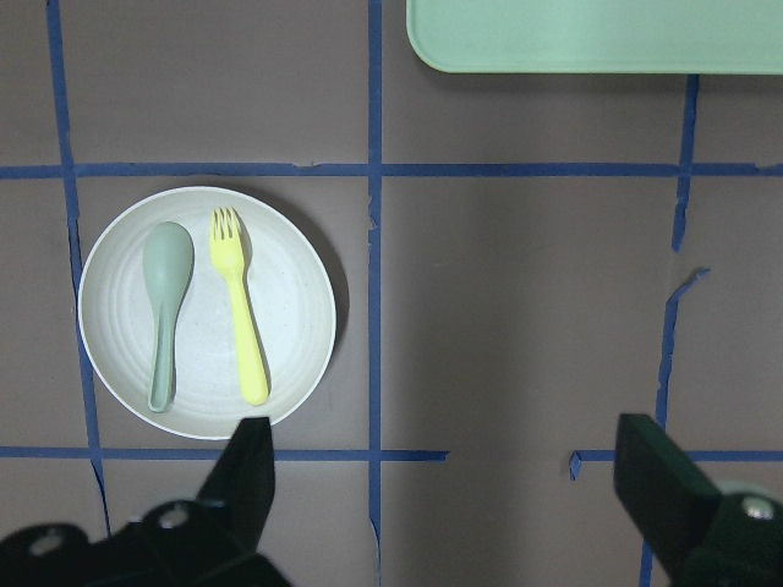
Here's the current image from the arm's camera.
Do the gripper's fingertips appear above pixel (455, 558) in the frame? Yes.
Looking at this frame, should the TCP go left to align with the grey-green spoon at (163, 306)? yes
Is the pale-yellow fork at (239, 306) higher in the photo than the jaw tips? Yes.
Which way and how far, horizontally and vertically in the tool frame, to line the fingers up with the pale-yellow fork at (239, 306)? Move 14.5cm to the left and 3.3cm down.
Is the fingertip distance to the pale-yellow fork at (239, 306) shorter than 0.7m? yes
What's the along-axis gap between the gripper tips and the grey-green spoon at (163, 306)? 28.4cm in the pointing direction.
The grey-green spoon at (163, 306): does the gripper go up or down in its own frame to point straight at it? It's down.
